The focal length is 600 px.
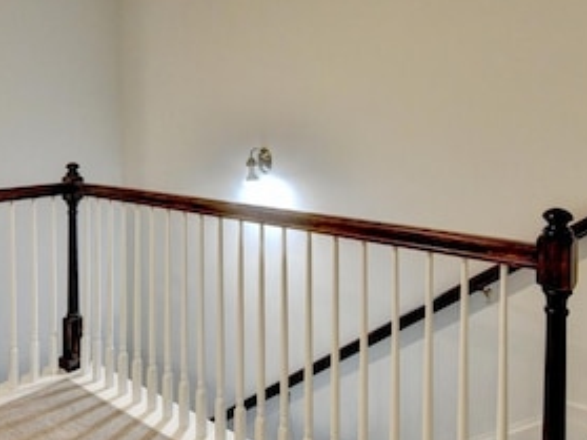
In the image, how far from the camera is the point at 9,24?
3.27m

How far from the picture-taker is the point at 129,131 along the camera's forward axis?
155 inches

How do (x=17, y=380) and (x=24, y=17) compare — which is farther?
(x=24, y=17)

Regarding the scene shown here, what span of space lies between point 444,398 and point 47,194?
1.98 m

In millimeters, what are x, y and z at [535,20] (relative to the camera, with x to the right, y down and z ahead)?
(923, -770, 2217)

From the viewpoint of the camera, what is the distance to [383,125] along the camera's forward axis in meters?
2.71

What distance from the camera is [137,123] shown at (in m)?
3.86

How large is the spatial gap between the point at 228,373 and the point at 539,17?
256 cm

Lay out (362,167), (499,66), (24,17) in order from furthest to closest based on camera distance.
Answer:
1. (24,17)
2. (362,167)
3. (499,66)

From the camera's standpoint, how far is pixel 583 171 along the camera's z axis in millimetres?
2201

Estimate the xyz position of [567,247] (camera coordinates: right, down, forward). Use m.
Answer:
(0.59, 0.05, 1.33)

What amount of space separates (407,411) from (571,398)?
2.61ft

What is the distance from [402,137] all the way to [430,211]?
1.14 feet

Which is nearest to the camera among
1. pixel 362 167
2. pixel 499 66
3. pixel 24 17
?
pixel 499 66

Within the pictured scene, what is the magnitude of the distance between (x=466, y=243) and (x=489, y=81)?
1.16 metres

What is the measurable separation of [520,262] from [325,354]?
1864mm

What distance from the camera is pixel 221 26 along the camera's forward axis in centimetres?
328

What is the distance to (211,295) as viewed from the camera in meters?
3.62

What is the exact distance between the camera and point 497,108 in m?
2.36

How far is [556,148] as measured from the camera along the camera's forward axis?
2.25 meters

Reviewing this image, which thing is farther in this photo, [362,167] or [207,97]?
[207,97]

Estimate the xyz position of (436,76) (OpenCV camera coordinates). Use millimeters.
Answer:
(612, -623, 2514)

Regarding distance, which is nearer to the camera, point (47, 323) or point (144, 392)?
point (144, 392)
